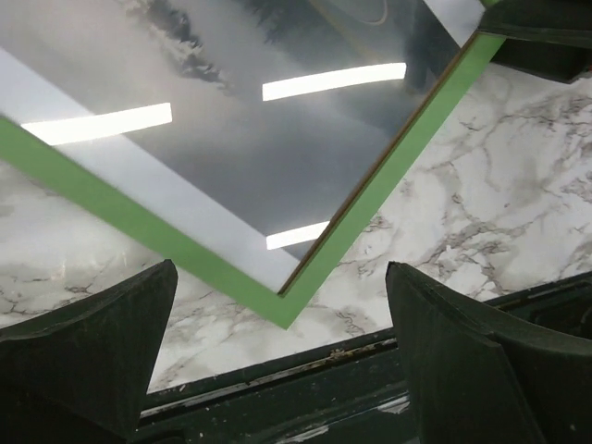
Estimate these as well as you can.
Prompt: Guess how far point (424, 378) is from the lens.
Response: roughly 10.7cm

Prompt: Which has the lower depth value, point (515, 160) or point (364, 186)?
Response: point (364, 186)

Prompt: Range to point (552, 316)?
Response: roughly 44.2cm

